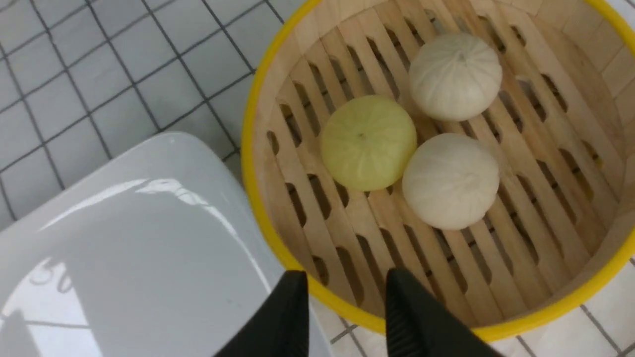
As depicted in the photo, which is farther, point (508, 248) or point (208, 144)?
point (208, 144)

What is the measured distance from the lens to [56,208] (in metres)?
0.323

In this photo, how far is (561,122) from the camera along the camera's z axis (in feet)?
0.917

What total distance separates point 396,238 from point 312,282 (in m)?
0.062

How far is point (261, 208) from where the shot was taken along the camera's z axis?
0.249 meters

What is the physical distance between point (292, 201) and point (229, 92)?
121mm

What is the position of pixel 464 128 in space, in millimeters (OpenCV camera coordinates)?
(87, -37, 288)

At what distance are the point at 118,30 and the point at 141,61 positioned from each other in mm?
42

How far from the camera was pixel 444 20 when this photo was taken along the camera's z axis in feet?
1.028

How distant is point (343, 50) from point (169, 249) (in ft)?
0.606

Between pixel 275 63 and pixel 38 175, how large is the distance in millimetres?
214

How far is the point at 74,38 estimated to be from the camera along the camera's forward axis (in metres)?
0.393

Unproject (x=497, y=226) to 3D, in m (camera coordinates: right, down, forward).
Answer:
(0.099, 0.023, 0.263)

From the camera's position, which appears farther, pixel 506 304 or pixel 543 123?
pixel 543 123

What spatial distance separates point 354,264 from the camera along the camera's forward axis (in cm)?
26.4

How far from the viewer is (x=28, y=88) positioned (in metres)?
0.382

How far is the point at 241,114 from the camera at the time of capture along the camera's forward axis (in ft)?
1.138

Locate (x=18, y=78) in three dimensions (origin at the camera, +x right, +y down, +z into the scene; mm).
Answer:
(-265, -93, 387)

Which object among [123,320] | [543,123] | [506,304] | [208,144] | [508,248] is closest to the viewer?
[506,304]

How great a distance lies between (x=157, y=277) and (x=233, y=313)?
0.060 metres

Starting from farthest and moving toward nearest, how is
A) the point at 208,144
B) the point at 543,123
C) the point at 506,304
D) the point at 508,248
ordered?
the point at 208,144 → the point at 543,123 → the point at 508,248 → the point at 506,304

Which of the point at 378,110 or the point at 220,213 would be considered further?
the point at 220,213

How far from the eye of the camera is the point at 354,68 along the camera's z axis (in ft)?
1.034
